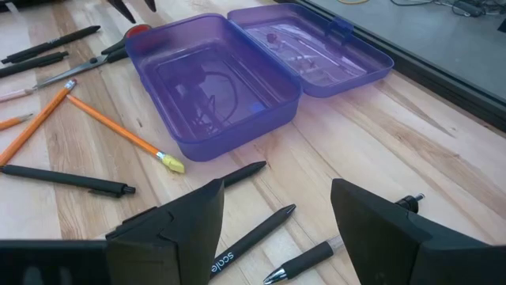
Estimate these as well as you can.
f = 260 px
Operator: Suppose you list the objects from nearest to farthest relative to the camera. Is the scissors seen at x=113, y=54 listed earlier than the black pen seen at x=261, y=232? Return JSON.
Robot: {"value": "no"}
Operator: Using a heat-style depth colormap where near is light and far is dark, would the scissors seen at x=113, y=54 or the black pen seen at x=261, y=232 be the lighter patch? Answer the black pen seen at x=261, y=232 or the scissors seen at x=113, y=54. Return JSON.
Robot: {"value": "the black pen"}
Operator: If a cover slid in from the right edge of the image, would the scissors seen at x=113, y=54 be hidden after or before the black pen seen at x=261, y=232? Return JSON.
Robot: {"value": "after"}
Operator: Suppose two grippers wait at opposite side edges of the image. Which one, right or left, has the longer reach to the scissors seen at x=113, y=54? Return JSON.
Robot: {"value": "right"}
